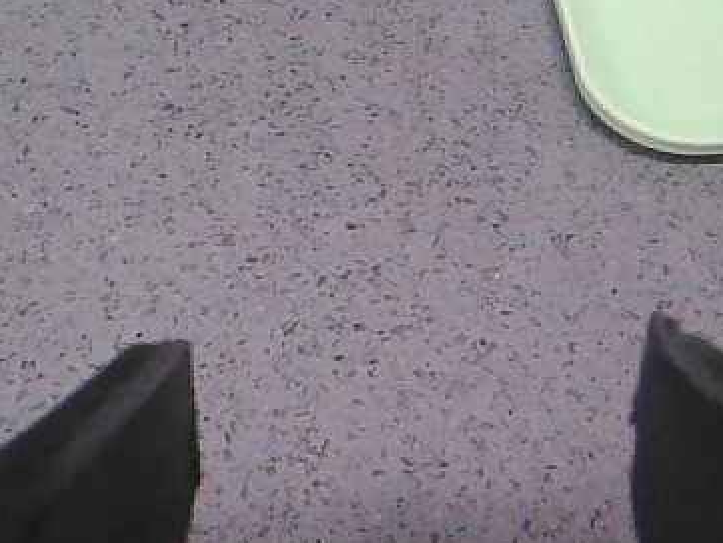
Guess how far the surface at (545, 253) is from the lens. About 11.7 in
Work out how far the surface at (567, 329) is from the camera's viewpoint. About 11.2 in
Depth estimate for the surface at (7, 269), please. About 11.3 in
Distance of the surface at (545, 253) relative to the surface at (567, 329)? About 1.0 in
Estimate the true distance between the surface at (65, 115) and the surface at (301, 39). About 3.3 in
distance the surface at (543, 407) and the surface at (537, 277) About 1.6 in
How much farther from the camera is the surface at (65, 115) than the surface at (543, 407)? About 1.7 in
Need depth of the surface at (537, 277) from the camera. About 11.5 in
